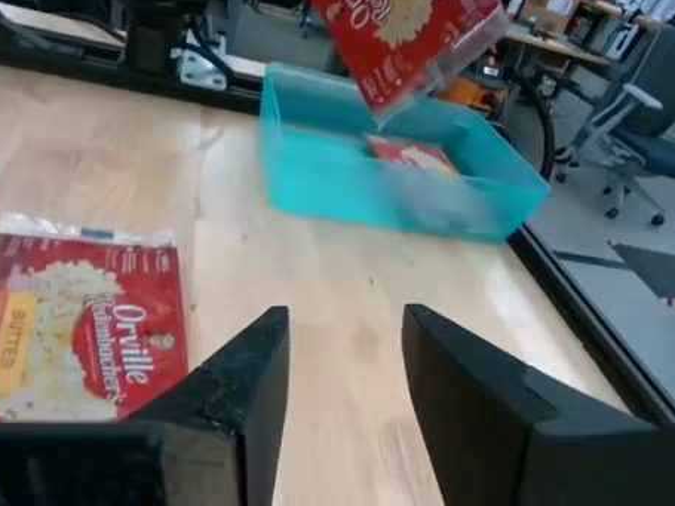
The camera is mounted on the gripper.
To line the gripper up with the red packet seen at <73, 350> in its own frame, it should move 0.120m left and 0.076m down.
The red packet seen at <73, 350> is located 0.176m from the end effector's fingertips.
